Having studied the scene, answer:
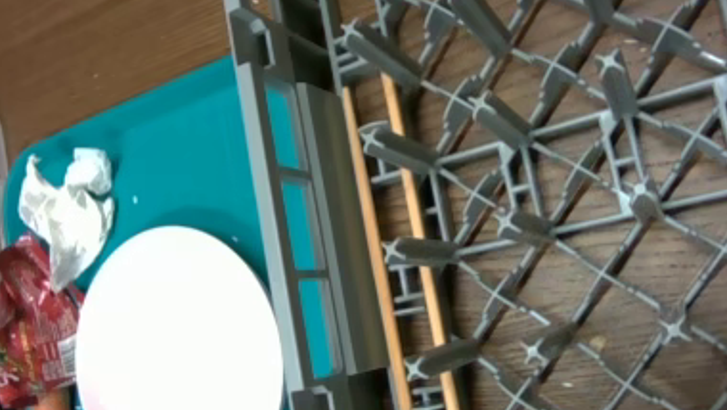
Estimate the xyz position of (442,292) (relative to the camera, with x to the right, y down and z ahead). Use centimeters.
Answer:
(4.4, 4.8, 33.9)

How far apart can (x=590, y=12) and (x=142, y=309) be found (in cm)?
35.0

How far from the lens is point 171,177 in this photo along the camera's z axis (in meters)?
0.458

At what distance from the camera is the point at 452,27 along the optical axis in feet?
1.177

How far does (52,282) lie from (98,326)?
0.164 feet

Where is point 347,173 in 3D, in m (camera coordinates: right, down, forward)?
(-0.009, -0.017, 0.358)

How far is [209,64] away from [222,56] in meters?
0.013

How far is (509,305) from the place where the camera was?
0.331m

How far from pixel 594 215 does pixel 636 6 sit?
0.351 feet

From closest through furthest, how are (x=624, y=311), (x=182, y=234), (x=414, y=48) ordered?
(x=624, y=311) < (x=414, y=48) < (x=182, y=234)

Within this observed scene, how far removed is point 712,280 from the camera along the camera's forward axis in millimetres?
287

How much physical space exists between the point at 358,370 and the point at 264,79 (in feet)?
0.510

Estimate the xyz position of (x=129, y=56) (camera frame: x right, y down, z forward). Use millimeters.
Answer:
(-182, -114, 493)

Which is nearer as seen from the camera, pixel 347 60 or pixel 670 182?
pixel 670 182

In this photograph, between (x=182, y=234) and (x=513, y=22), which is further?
(x=182, y=234)

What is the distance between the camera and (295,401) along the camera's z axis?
28.0 cm

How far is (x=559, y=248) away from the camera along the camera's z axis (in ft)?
1.054

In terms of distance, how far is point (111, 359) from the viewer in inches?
17.97

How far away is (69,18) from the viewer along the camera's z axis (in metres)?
0.529

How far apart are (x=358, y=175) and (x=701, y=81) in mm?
181

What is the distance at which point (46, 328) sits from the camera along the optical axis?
0.482 meters

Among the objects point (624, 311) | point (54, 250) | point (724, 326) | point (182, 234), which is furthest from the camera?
point (54, 250)
